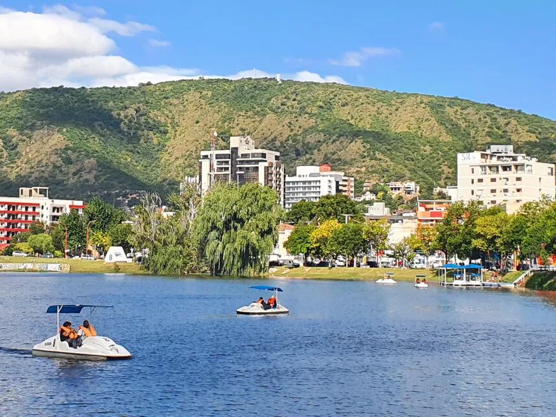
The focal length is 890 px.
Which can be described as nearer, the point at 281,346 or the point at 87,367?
the point at 87,367

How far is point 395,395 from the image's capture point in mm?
44787

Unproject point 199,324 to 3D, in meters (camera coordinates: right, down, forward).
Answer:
(-6.51, 9.68, 74.38)

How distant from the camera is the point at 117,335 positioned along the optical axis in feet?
219

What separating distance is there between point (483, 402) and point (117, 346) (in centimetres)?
2252

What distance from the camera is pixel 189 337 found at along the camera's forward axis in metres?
65.7

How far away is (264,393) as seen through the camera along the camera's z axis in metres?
44.5

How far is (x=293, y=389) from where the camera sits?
1797 inches

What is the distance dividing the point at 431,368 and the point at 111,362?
1897 cm

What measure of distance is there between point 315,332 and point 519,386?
2474cm

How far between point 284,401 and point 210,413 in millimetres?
4426

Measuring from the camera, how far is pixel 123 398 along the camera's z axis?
42.5 meters

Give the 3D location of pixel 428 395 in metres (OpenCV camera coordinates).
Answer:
(7.62, 9.45, 45.11)

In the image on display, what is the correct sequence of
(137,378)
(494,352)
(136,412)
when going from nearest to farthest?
(136,412)
(137,378)
(494,352)

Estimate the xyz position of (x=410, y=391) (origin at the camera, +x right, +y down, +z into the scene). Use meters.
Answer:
(6.88, 9.46, 46.12)

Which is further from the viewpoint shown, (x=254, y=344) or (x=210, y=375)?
(x=254, y=344)

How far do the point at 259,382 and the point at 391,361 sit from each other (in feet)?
38.5

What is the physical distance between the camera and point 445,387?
155 feet

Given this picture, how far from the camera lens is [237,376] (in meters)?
49.1

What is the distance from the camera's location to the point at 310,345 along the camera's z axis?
206 feet

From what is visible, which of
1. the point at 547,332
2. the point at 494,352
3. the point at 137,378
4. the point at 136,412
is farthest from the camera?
the point at 547,332

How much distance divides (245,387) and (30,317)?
127ft
